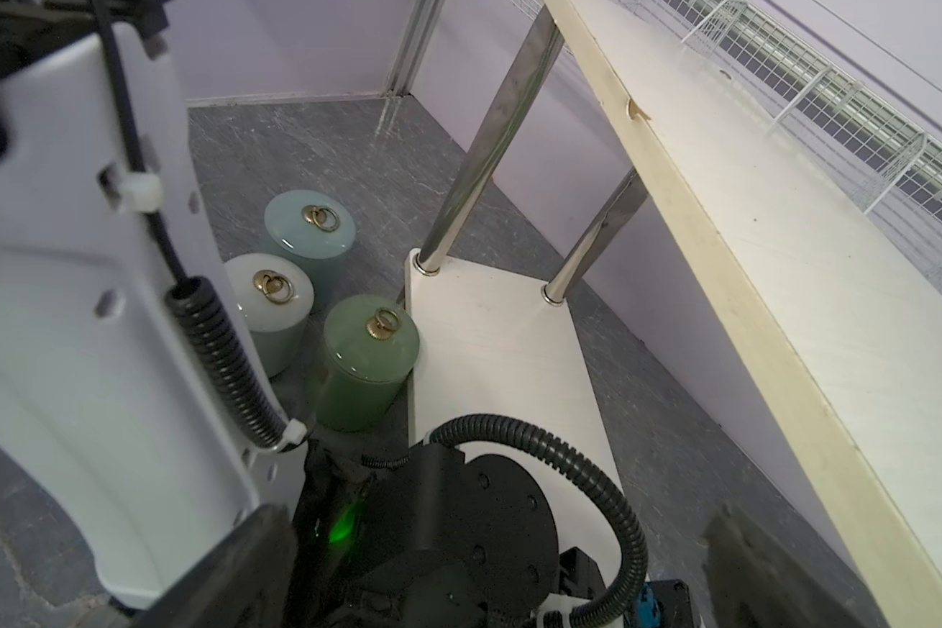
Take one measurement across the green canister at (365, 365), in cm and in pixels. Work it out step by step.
Actual span ~ 6.8 cm
Edge pixels: (320, 352), (406, 377)
Apparent span = sqrt((406 - 320)**2 + (377 - 352)**2) = 90 px
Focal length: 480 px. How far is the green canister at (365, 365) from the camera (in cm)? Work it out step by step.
Depth = focal length * actual span / apparent span = 480 * 6.8 / 90 = 36.3 cm
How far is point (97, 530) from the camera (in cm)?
17.5
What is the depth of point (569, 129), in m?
0.708
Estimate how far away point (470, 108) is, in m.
0.798
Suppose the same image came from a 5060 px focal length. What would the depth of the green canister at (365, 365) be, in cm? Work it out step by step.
Depth = focal length * actual span / apparent span = 5060 * 6.8 / 90 = 382.3 cm
